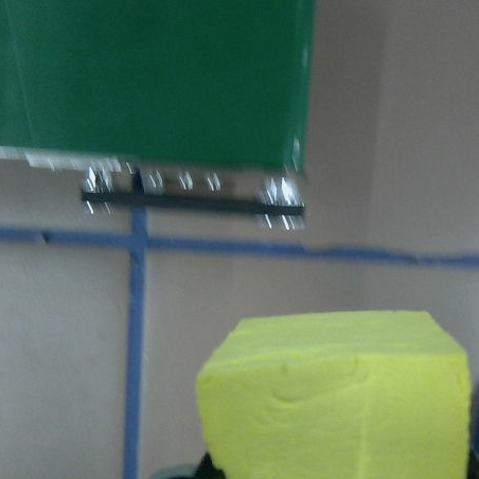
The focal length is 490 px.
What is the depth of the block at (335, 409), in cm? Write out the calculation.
True size ≈ 6.5 cm
Opposite edges: (198, 409), (469, 409)
Size in pixels = 469 − 198 = 271 px
Distance = focal length × true size ÷ size in pixels = 490 × 6.5 ÷ 271 = 11.8 cm
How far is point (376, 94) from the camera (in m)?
0.308
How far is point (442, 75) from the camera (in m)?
0.309
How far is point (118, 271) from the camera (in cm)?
31.6
